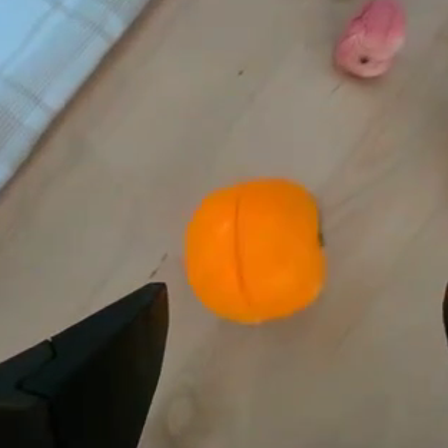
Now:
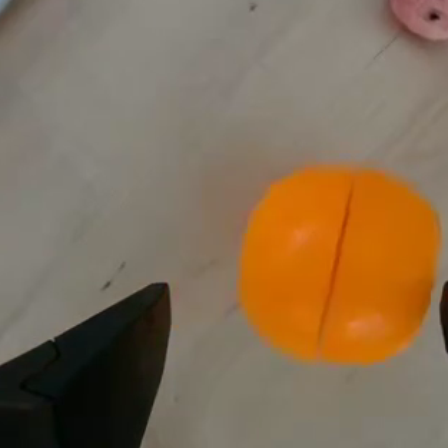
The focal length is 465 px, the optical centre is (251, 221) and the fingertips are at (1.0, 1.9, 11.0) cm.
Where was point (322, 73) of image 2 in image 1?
[294, 111]
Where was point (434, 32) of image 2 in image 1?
[367, 71]
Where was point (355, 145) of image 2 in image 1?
[324, 157]
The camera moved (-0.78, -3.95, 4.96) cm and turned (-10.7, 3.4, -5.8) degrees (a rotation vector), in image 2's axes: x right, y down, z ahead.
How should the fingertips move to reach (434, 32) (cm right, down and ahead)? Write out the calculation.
In image 1: (367, 71)
Lens distortion: small
Without the rotation = (367, 71) rotated by (10.7, -3.4, 5.8) degrees = (366, -17)
Shift in x = 366 - 434 = -68 px
Pixels from centre = 366 - 251 = 115 px
Depth = (focal length * move right - pixels from centre * move ahead) / shift = (465 * (-0.78) - 115 * 4.96) / (-68) = (-362.7 - 570.4) / (-68) = -933.1 / (-68) = 13.7 cm
Right of the camera = (x - centre x) * depth / focal length = (434 - 251) * 13.7 / 465 = 5.4 cm
Down from the camera = (y - centre y) * depth / focal length = (32 - 221) * 13.7 / 465 = -5.6 cm
Offset = (right, down, depth) - fingertips = (5.4, -5.6, 13.7) - (1.0, 1.9, 11.0) = (4.4, -7.5, 2.7) cm
Between the fingers? no
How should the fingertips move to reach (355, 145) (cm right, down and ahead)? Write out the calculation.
In image 1: (324, 157)
Lens distortion: small
Without the rotation = (324, 157) rotated by (10.7, -3.4, 5.8) degrees = (309, 73)
Shift in y = 73 - 145 = -72 px
Pixels from centre = 73 - 221 = -148 px
Depth = (focal length * move down - pixels from centre * move ahead) / shift = (465 * (-3.95) - (-148) * 4.96) / (-72) = (-1836.75 - (-734.08)) / (-72) = -1102.67 / (-72) = 15.3 cm
Right of the camera = (x - centre x) * depth / focal length = (355 - 251) * 15.3 / 465 = 3.4 cm
Down from the camera = (y - centre y) * depth / focal length = (145 - 221) * 15.3 / 465 = -2.5 cm
Offset = (right, down, depth) - fingertips = (3.4, -2.5, 15.3) - (1.0, 1.9, 11.0) = (2.4, -4.4, 4.3) cm
Between the fingers? no
